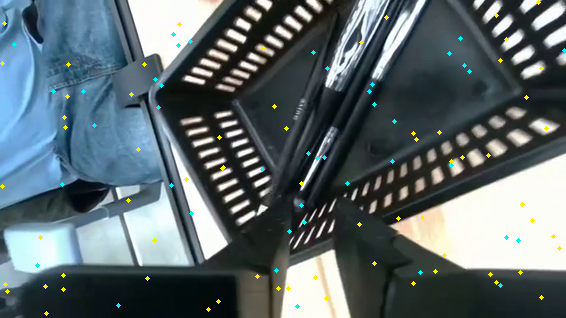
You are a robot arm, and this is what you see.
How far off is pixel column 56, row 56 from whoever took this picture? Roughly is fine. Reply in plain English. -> That's 529 millimeters.
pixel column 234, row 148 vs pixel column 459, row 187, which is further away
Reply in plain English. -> Pixel column 234, row 148 sits farther back.
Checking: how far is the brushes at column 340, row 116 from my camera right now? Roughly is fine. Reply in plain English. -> Roughly 149 millimeters from the viewpoint.
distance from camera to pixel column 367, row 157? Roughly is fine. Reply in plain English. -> Roughly 154 millimeters.
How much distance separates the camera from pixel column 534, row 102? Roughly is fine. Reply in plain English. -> About 107 millimeters from the camera.
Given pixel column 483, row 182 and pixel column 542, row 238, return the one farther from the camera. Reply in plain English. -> That would be pixel column 542, row 238.
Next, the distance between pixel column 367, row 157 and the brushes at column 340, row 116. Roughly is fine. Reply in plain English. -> Somewhere around 27 millimeters.
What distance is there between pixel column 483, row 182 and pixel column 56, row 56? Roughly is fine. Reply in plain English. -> ~683 millimeters
